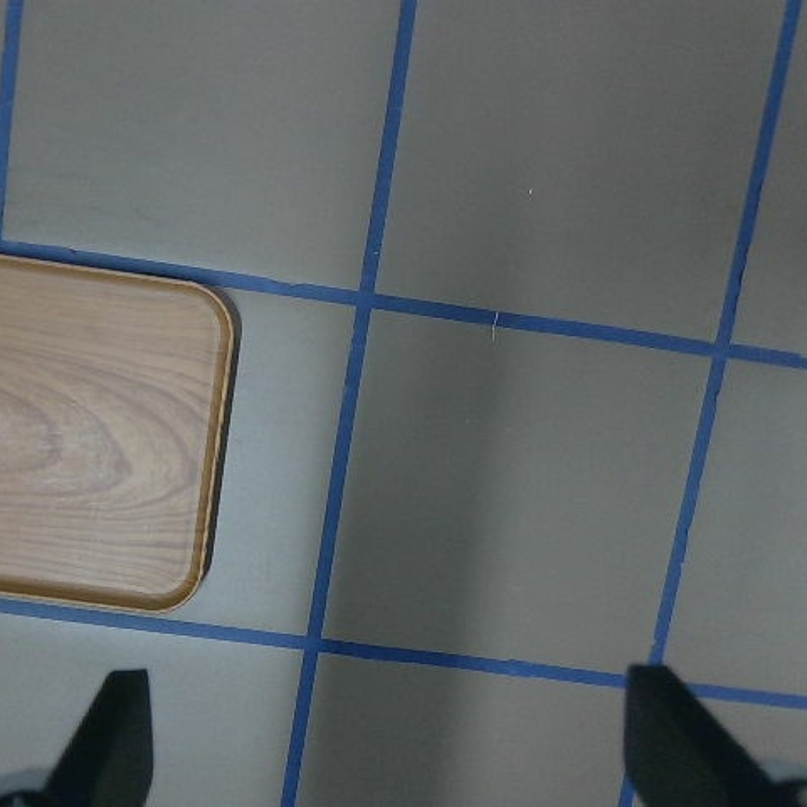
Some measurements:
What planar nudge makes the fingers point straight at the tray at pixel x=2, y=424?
left by 22.3 centimeters, up by 0.8 centimeters
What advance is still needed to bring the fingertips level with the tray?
35.3 centimeters
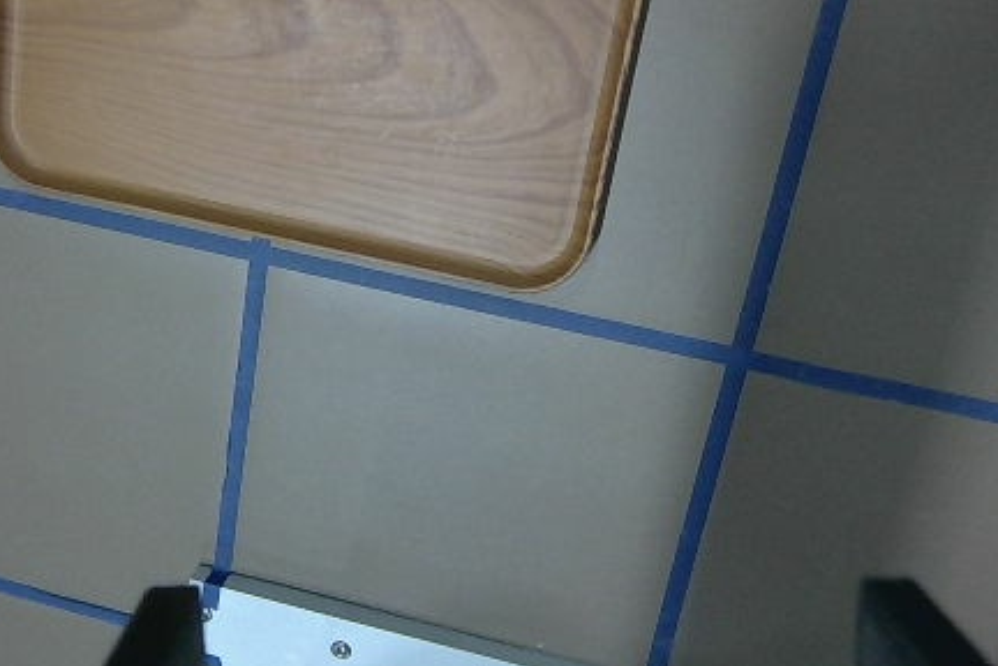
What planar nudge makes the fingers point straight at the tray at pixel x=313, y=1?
left by 7.2 centimeters, up by 12.4 centimeters
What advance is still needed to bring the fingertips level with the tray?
34.9 centimeters
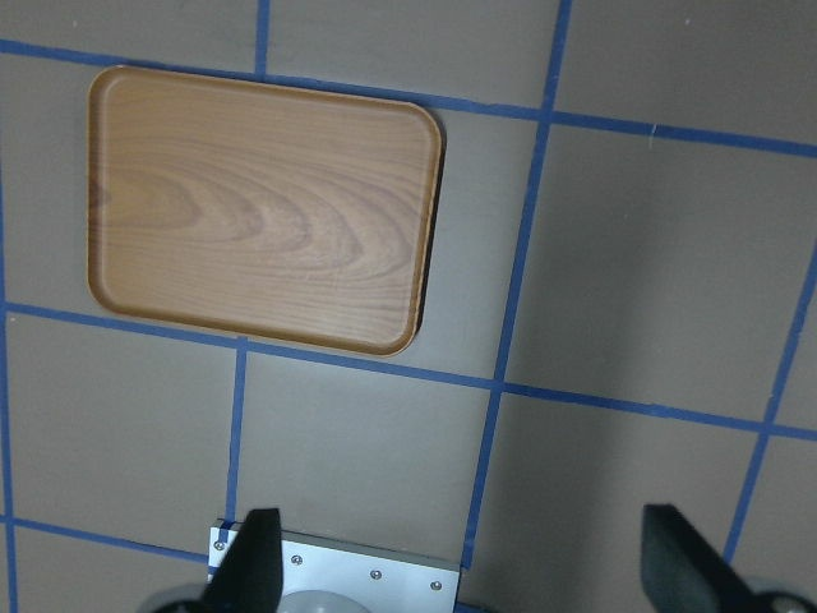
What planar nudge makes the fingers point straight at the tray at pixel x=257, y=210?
left by 14.9 centimeters, up by 10.6 centimeters
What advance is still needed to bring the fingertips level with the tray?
37.4 centimeters
